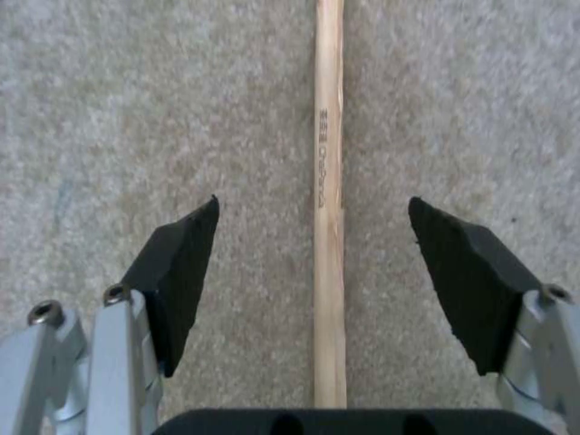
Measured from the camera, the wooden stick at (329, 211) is 140 millimeters away.
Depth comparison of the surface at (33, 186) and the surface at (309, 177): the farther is the surface at (33, 186).
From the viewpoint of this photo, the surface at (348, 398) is 138 millimeters away.
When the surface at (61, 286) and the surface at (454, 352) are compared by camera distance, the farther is the surface at (61, 286).
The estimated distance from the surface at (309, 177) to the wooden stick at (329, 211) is 17 millimeters.
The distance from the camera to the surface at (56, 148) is 189 millimeters.
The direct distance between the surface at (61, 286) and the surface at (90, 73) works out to 103 millimeters.
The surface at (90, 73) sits 184 millimeters from the camera.
